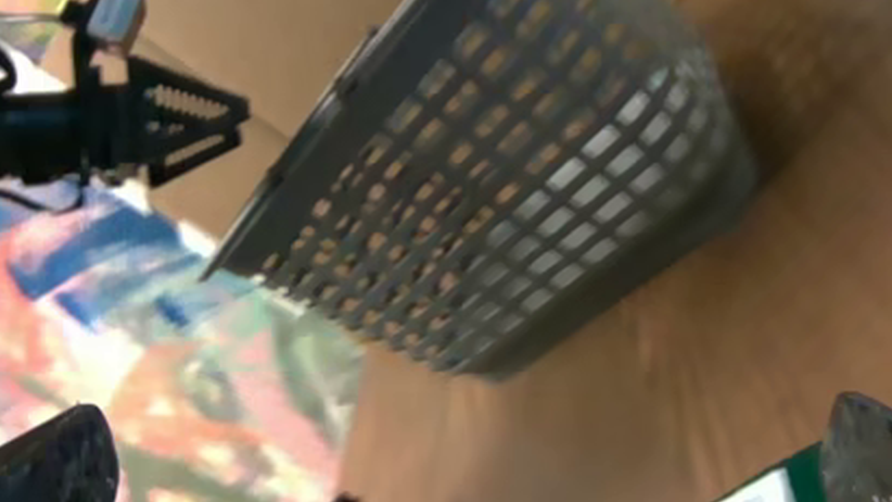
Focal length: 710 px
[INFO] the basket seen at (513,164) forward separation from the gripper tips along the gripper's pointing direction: 383 millimeters
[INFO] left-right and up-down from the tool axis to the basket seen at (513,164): Right by 37 millimeters, then down by 107 millimeters
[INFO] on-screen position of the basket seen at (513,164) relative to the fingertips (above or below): Above
